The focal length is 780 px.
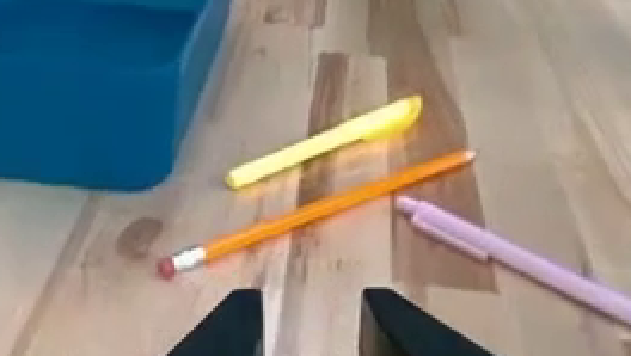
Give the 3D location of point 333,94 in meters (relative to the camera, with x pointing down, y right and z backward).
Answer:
(-0.050, 0.010, -0.473)

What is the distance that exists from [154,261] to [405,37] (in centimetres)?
30.1

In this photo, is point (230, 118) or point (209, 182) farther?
point (230, 118)

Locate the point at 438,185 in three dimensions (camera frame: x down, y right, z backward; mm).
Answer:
(4, 61, -397)

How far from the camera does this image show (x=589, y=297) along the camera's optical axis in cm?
33.1

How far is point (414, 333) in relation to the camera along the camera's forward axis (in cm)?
9.0

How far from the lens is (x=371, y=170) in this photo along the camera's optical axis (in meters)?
0.402

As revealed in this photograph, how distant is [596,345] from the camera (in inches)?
12.27

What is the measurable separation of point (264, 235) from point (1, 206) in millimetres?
122

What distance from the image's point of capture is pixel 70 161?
35.4 centimetres

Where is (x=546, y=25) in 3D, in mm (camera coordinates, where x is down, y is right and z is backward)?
(-115, 172, -602)

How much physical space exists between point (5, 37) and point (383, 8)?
0.279 metres

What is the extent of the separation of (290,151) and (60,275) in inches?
5.33

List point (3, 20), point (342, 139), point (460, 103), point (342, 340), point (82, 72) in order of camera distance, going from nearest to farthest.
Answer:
point (342, 340)
point (82, 72)
point (342, 139)
point (460, 103)
point (3, 20)

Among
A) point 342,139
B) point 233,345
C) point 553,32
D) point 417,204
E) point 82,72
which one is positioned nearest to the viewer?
point 233,345

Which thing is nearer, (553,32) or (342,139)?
(342,139)

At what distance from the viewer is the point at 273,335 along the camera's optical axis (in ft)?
0.974

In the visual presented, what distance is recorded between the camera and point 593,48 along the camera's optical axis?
57.2 cm

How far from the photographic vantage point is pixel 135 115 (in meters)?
0.338

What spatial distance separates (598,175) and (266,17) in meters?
0.264

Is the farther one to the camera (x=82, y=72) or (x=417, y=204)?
(x=417, y=204)

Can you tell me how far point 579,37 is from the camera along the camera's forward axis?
0.588 m

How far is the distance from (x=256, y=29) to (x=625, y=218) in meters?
0.277
